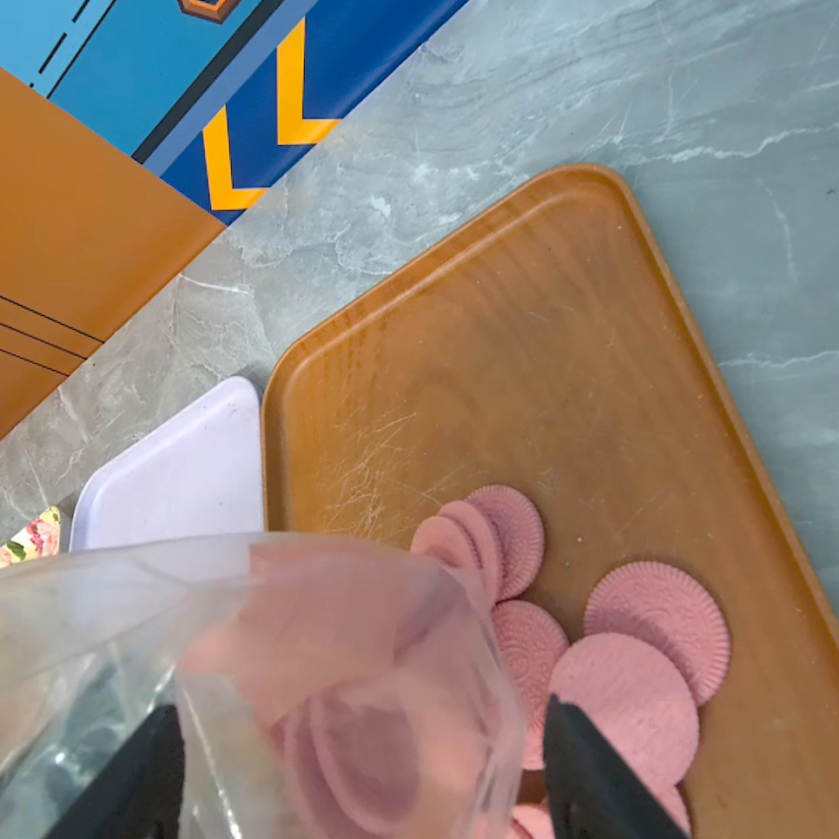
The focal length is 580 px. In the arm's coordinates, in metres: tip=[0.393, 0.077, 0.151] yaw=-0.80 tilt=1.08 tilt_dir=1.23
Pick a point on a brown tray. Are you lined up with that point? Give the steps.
Brown tray: at (524, 366)
Where the gripper would land if lowered straight down: (624, 723)
Error right in the image: about -0.022 m
Error up in the image: about 0.129 m
Image right, in the arm's axes = (cos(yaw), sin(yaw)) = (cos(-0.80), sin(-0.80)) = (0.697, -0.717)
Image up, in the arm's axes = (-sin(yaw), cos(yaw)) = (0.717, 0.697)
Move = error right * image right + error up * image up = -0.022 * (0.697, -0.717) + 0.129 * (0.717, 0.697) = (0.077, 0.106) m
Goal = tip + move = (0.393, 0.077) + (0.077, 0.106) = (0.470, 0.183) m
Distance to move = sqrt(0.077^2 + 0.106^2) = 0.131 m
Lined up (within 0.02 m)? 0.131 >= 0.02, so no
